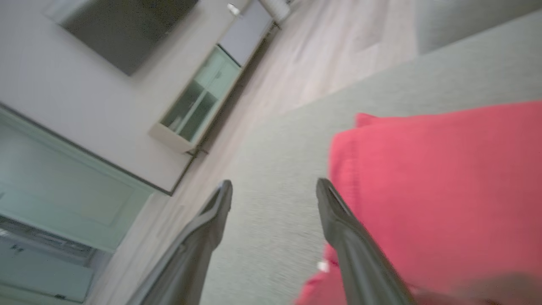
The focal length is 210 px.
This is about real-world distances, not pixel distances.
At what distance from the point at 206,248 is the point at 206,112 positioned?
2.108m

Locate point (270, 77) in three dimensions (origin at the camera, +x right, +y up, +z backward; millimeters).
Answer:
(-9, 820, -1869)

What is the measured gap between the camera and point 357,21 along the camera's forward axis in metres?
1.225

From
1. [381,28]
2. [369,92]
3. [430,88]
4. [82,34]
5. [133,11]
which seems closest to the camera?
[430,88]

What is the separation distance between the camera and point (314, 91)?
1.140m

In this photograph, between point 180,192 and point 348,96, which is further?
point 180,192

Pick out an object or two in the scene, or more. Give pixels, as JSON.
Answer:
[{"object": "red garment", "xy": [431, 191]}]

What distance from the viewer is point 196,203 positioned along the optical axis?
59.66 inches

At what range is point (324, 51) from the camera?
52.19 inches

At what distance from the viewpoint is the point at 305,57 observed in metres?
1.512

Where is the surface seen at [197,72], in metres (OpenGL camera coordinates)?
(-0.688, 0.899, -1.923)

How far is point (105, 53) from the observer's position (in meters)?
1.667

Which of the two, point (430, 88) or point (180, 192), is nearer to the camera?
point (430, 88)

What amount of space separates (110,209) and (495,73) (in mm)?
2711

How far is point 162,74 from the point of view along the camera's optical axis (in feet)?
6.485

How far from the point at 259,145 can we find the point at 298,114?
0.094m

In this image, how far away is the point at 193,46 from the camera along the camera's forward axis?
219.3 cm

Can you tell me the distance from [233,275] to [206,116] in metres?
1.971
